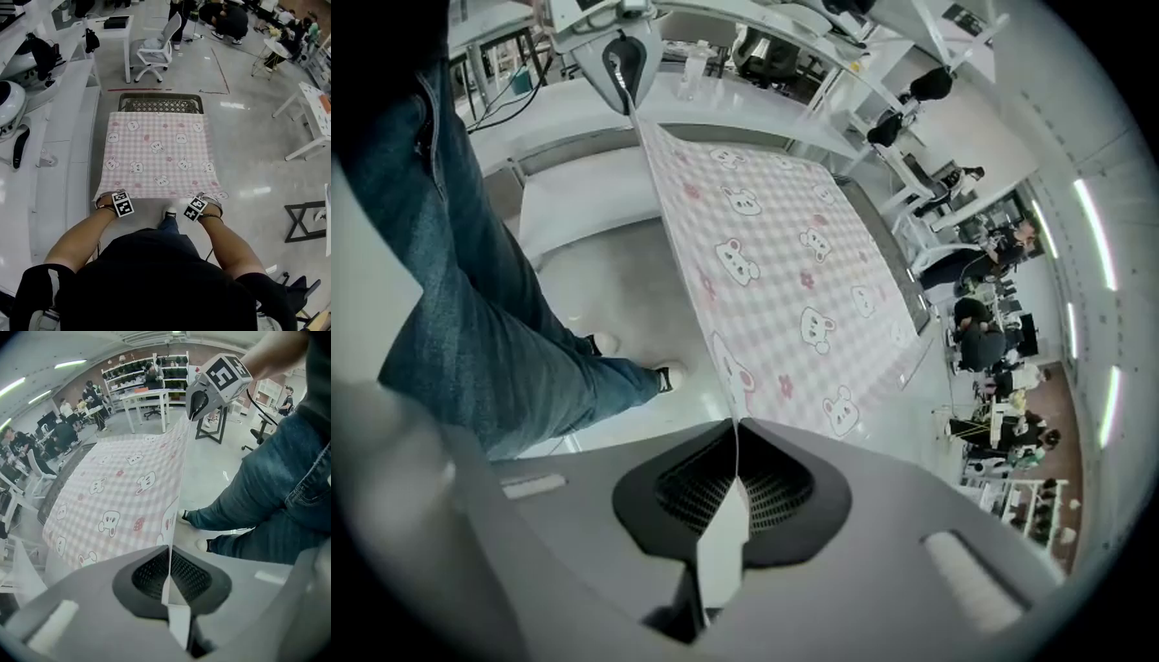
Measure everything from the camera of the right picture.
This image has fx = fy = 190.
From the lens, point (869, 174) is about 2.228 metres away.
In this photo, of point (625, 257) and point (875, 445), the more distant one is point (875, 445).
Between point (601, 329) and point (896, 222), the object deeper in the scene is point (896, 222).
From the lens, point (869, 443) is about 1.112 metres away.
